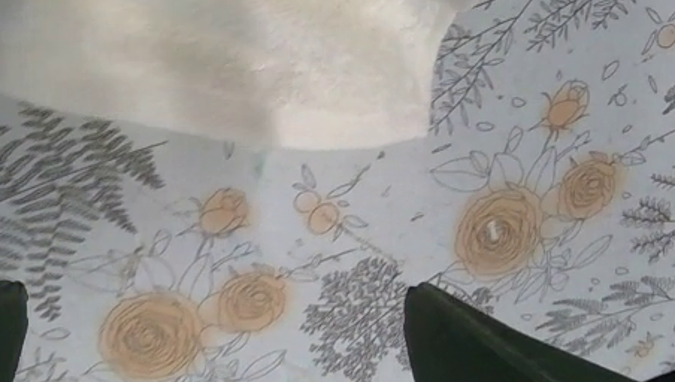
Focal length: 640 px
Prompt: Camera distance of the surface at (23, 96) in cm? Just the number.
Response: 19.3

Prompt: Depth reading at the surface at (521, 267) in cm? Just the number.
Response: 28.8

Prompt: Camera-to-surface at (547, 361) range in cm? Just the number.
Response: 10.3

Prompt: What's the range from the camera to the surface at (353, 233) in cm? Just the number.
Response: 25.3

